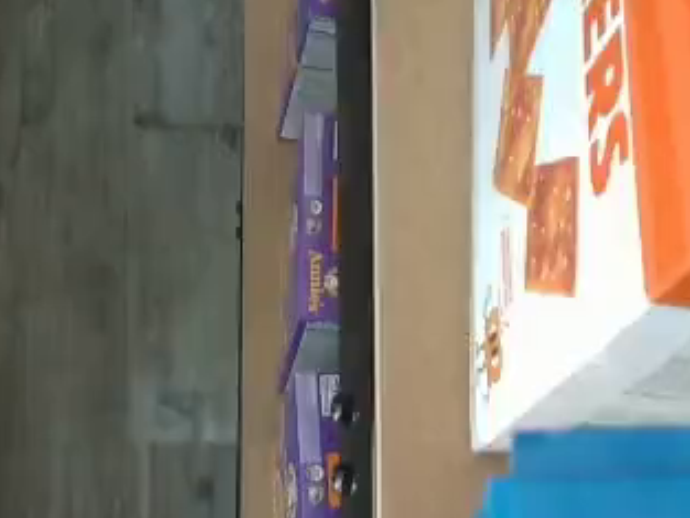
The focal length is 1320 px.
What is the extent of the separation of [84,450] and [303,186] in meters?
0.32

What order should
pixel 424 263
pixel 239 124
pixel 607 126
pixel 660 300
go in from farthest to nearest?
1. pixel 239 124
2. pixel 424 263
3. pixel 607 126
4. pixel 660 300

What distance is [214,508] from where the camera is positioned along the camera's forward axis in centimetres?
102.5

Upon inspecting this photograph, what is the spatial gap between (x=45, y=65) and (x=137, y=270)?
0.19 meters

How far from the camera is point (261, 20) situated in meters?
1.09

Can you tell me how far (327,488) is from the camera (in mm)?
771

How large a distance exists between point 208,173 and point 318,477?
405mm

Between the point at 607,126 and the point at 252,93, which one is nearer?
the point at 607,126

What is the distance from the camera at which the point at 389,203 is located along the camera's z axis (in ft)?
1.14

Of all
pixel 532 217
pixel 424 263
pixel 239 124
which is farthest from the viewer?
pixel 239 124

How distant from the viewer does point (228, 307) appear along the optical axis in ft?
3.54

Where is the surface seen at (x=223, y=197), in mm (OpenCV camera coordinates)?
(-98, -50, 1110)

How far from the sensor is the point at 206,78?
114.4 cm

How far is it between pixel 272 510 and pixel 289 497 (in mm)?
140

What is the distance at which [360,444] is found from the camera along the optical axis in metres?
0.36

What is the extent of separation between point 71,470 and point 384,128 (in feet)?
2.39

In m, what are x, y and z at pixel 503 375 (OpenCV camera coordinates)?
(0.036, 0.026, 0.300)

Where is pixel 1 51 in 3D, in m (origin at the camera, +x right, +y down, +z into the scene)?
(-0.273, -0.164, 1.129)

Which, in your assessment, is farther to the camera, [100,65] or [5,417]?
[100,65]

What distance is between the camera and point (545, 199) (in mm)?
267

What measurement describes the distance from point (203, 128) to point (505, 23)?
2.714 feet

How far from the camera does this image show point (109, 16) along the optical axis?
115.1 centimetres

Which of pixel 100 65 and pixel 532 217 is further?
pixel 100 65
